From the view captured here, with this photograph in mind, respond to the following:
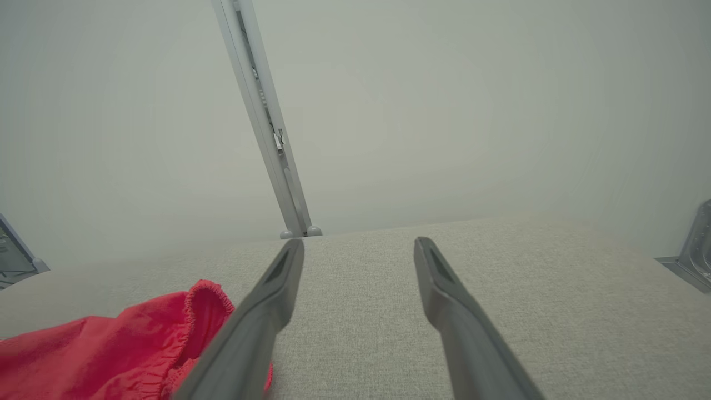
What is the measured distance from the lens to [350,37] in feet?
1.756

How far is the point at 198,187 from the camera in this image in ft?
2.337

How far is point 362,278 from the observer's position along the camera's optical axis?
0.311 m

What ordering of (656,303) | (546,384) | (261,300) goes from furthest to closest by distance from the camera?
(656,303), (546,384), (261,300)

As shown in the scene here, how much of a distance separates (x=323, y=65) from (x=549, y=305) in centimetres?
56.5

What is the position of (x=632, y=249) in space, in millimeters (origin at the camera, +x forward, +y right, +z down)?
(300, 319, 34)

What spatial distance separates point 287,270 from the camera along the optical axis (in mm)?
86

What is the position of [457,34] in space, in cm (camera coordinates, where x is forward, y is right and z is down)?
(51.3, 19.7, -35.5)

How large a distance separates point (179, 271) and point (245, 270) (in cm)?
11.7

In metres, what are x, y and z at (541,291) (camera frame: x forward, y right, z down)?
(0.256, 0.178, 0.067)

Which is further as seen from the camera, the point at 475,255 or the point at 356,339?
the point at 475,255

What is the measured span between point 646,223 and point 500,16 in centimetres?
59.5

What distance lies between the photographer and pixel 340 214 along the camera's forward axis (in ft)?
2.350

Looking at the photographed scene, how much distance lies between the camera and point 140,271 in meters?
0.420

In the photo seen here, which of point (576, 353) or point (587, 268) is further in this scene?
point (587, 268)

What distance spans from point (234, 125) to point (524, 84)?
62.6 cm

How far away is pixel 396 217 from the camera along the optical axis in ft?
2.301

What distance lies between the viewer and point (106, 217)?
78.8 cm

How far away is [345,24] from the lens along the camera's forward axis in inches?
20.71

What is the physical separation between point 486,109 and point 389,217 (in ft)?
1.055

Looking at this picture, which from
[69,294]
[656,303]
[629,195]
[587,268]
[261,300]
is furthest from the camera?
[629,195]

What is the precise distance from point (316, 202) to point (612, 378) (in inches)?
24.38

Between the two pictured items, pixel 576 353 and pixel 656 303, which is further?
pixel 656 303
